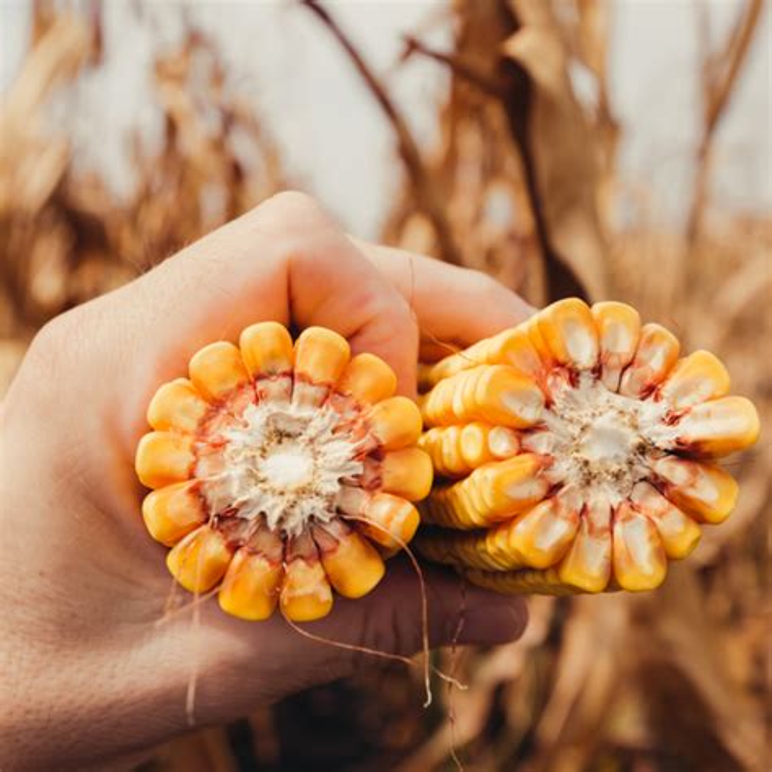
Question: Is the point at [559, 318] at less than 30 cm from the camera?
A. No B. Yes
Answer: B.

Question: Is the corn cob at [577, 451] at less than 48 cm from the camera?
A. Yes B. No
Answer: A.

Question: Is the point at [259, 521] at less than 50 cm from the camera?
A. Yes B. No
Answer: A.

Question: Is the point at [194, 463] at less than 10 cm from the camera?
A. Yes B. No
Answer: B.

